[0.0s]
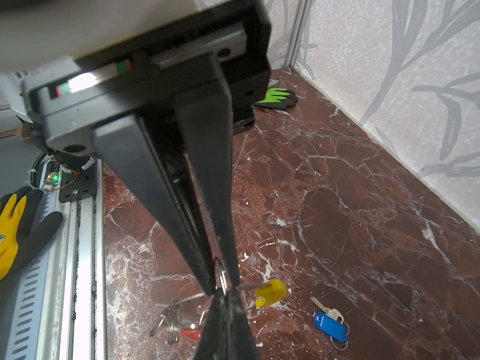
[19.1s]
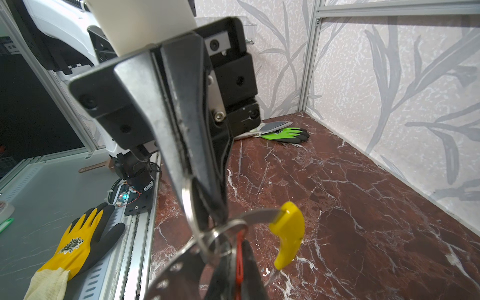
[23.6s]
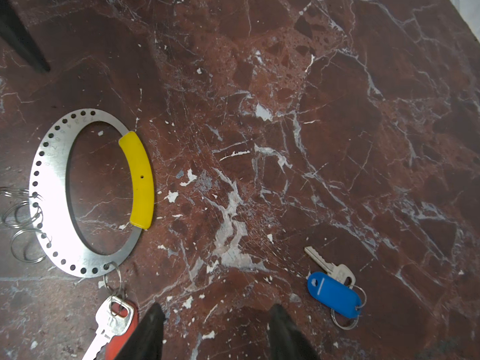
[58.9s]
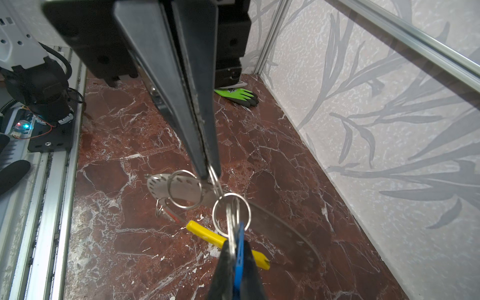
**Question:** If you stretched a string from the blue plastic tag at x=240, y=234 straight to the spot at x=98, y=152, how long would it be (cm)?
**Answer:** 47.2

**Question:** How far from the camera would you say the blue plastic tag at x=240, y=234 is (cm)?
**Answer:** 8.3

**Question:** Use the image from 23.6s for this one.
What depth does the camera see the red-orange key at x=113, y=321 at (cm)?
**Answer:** 15.4

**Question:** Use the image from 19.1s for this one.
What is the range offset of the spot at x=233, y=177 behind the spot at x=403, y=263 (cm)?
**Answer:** 21.7

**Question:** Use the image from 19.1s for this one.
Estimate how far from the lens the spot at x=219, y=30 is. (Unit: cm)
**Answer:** 10.5

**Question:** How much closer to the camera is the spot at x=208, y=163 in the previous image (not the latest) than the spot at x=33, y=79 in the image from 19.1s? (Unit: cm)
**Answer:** 37.7

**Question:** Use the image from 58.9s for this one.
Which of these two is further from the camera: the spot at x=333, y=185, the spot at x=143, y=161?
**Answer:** spot at x=333, y=185

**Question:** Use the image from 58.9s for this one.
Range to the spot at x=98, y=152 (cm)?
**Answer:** 41.4

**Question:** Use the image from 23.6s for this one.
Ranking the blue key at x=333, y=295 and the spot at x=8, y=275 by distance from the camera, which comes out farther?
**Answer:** blue key at x=333, y=295

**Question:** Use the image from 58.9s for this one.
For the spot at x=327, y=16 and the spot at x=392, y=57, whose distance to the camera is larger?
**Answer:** spot at x=327, y=16

